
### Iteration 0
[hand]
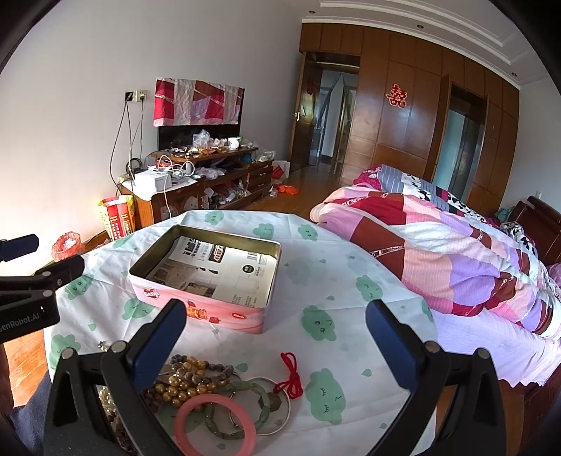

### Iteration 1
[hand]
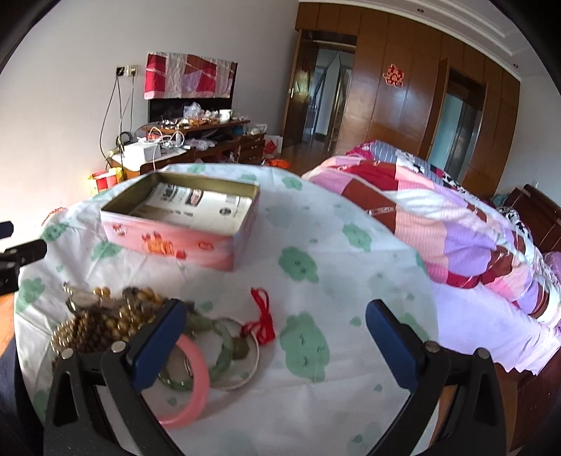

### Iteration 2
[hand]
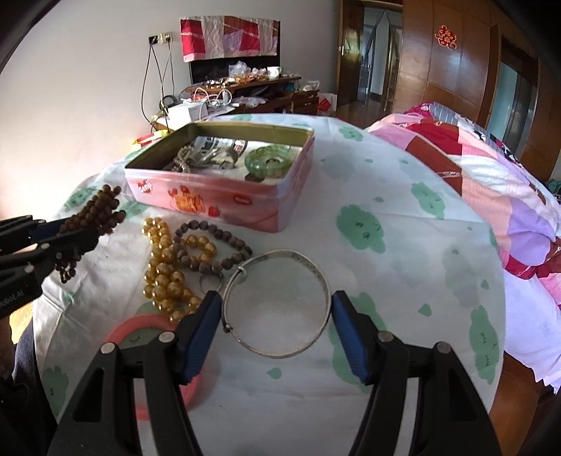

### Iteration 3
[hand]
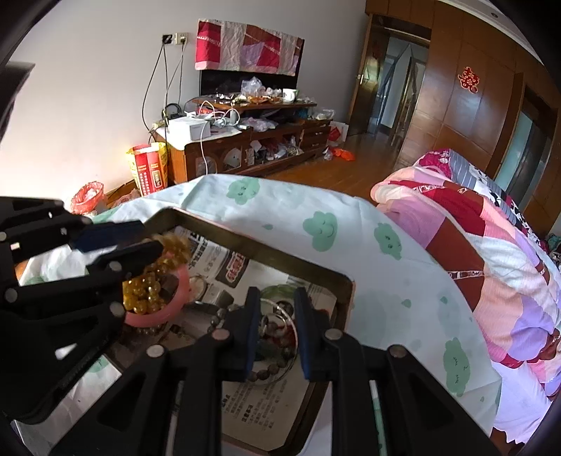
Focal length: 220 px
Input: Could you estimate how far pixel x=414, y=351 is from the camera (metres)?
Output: 0.16
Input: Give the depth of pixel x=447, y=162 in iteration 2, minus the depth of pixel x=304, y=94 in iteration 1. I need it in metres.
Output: -2.73
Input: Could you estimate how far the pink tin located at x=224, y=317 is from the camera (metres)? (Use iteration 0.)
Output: 0.24
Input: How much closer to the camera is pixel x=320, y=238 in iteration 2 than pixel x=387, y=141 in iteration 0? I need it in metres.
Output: 2.29
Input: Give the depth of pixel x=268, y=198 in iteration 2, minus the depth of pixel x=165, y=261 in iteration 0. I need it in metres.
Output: -0.17
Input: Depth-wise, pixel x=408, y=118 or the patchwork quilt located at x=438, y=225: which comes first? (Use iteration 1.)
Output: patchwork quilt located at x=438, y=225
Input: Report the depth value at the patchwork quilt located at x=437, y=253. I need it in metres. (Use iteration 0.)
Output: 0.54
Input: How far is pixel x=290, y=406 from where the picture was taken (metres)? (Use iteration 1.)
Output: 0.13
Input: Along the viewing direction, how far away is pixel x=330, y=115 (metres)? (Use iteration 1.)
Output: 4.05
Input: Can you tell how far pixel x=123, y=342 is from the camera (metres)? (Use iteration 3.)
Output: 0.14
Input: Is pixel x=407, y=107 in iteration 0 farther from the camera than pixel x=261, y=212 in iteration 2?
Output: Yes
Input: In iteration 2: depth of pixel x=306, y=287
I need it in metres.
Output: 0.15
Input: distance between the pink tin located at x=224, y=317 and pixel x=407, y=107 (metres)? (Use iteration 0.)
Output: 3.23
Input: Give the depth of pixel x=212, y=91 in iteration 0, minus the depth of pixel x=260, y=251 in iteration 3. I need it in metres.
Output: 1.21
